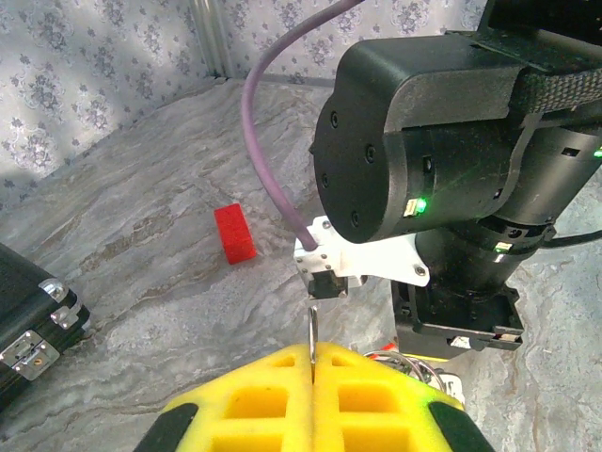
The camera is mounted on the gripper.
Question: Which is more close to camera, the spot at pixel 166,229 or the spot at pixel 581,163? Answer in a sentence.
Answer: The spot at pixel 581,163 is closest.

Question: Verify: the spot at pixel 462,29 has smaller depth from the camera than the spot at pixel 419,168. (Y/N)
Answer: N.

Question: nearer the camera? the spot at pixel 301,188 or the spot at pixel 307,239
Answer in a sentence.
Answer: The spot at pixel 307,239 is closer.

Question: The spot at pixel 462,29 and the spot at pixel 301,188: distance? Measure in mm. Tell me briefly.
Answer: Looks like 398 millimetres.

Question: the depth at the spot at pixel 13,243? Measure in mm. Answer in a sentence.
Answer: It's roughly 446 millimetres from the lens.

Question: Give me the direct distance from the spot at pixel 307,239 to the spot at pixel 419,168. Measure in mm. Tell me briefly.
Answer: Around 87 millimetres, point to point.

Question: distance the spot at pixel 581,163 and the spot at pixel 13,243
Measure in mm. Tell me briefly.
Answer: Estimated: 557 millimetres.

